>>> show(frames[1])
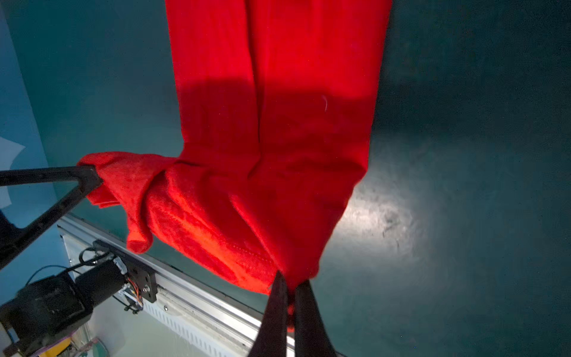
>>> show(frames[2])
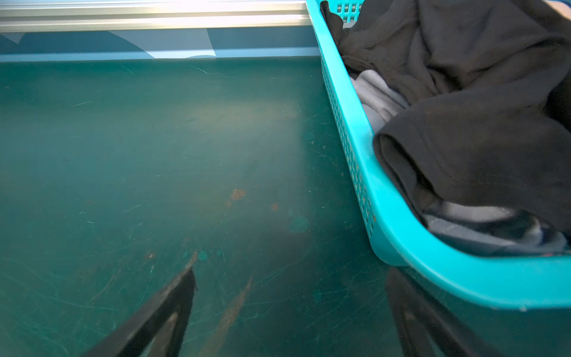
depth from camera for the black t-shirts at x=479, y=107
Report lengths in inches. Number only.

4

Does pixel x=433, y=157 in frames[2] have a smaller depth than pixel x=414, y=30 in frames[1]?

yes

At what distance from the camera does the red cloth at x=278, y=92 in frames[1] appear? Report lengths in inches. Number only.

7

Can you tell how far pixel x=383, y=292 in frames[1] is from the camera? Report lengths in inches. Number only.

7

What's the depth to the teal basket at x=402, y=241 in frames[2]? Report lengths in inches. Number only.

3

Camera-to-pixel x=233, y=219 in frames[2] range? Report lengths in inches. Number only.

8

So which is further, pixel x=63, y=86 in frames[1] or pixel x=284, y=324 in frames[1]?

pixel x=63, y=86 in frames[1]

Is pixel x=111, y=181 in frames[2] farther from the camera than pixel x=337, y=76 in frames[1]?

yes

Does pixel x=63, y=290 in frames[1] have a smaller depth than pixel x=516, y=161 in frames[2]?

no

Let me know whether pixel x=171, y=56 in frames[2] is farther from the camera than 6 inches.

yes

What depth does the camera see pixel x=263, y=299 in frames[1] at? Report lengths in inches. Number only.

10

